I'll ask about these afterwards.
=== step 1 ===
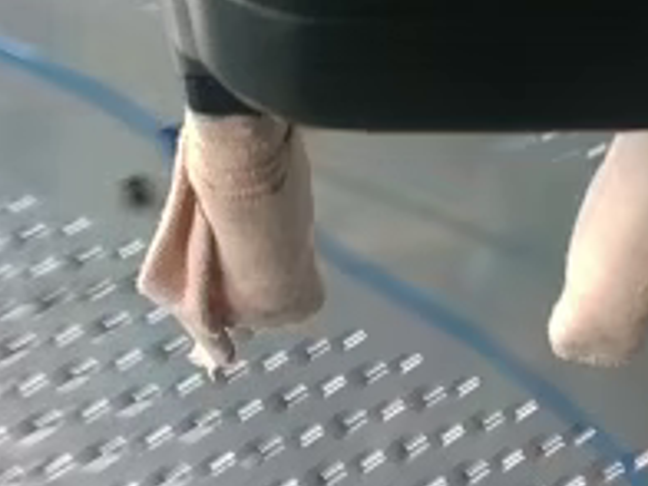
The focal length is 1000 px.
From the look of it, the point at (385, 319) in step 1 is 338 mm from the camera.
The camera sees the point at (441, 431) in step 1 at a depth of 313 mm.
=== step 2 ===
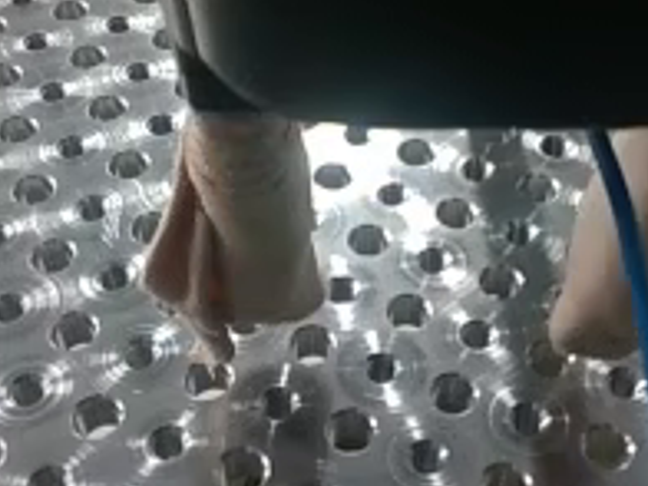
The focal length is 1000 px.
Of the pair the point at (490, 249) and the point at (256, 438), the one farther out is the point at (490, 249).
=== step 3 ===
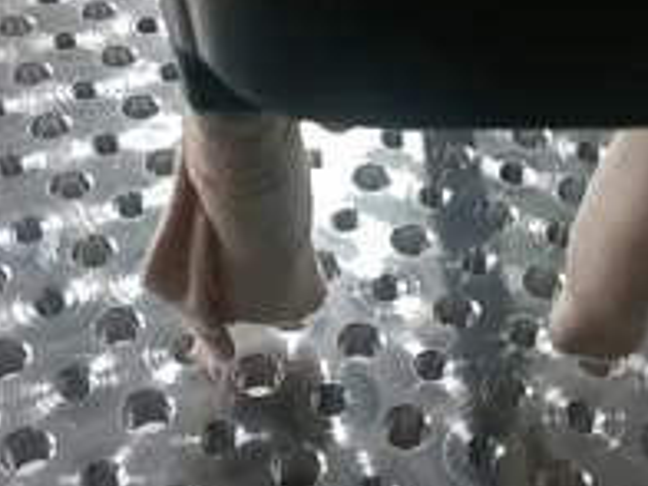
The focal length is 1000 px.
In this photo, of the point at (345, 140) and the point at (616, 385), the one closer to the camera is the point at (616, 385).
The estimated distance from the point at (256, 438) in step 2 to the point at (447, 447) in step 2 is 33 mm.
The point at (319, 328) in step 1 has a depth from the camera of 331 mm.
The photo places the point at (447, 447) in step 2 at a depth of 174 mm.
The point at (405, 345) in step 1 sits 331 mm from the camera.
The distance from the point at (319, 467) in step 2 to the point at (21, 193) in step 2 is 92 mm.
